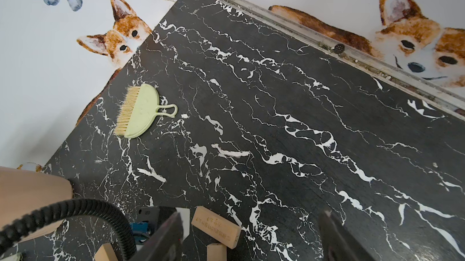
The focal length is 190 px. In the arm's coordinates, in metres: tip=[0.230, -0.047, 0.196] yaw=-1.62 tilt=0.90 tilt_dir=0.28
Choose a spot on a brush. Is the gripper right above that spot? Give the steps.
Brush: pixel (139, 107)
Spot straight below the gripper: (306, 204)
Offset right in the image ≈ -0.343 m
Offset up in the image ≈ 0.173 m
Image right, in the arm's axes = (cos(yaw), sin(yaw)) = (cos(-1.62), sin(-1.62)) = (-0.049, -0.999)
Image up, in the arm's axes = (-sin(yaw), cos(yaw)) = (0.999, -0.049)
Move = offset right × image right + offset up × image up = -0.343 × (-0.049, -0.999) + 0.173 × (0.999, -0.049) = (0.190, 0.334) m
Goal = tip + move = (0.230, -0.047) + (0.190, 0.334) = (0.420, 0.287) m
Distance to move = √(0.190² + 0.334²) = 0.384 m
Lined up (within 0.02 m)? 0.384 ≥ 0.02, so no
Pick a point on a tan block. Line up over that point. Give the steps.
Tan block: pixel (221, 228)
Spot straight below the gripper: (306, 204)
Offset right in the image ≈ -0.120 m
Offset up in the image ≈ -0.033 m
Image right, in the arm's axes = (cos(yaw), sin(yaw)) = (cos(-1.62), sin(-1.62)) = (-0.049, -0.999)
Image up, in the arm's axes = (-sin(yaw), cos(yaw)) = (0.999, -0.049)
Move = offset right × image right + offset up × image up = -0.120 × (-0.049, -0.999) + (-0.033) × (0.999, -0.049) = (-0.027, 0.121) m
Goal = tip + move = (0.230, -0.047) + (-0.027, 0.121) = (0.203, 0.074) m
Distance to move = √((-0.027)² + 0.121²) = 0.124 m
Lined up already (within 0.02 m)? 0.124 ≥ 0.02, so no
